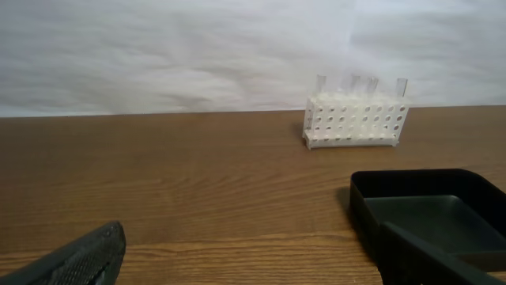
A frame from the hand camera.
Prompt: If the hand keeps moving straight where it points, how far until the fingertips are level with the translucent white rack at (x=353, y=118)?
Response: 36.2 cm

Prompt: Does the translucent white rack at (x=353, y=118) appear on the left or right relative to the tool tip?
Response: right

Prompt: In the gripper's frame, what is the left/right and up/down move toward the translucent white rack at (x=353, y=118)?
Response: 17.8 cm right; 8.7 cm down

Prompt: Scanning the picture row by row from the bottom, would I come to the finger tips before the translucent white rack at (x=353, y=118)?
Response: yes

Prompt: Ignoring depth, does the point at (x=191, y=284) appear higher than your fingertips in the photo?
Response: no

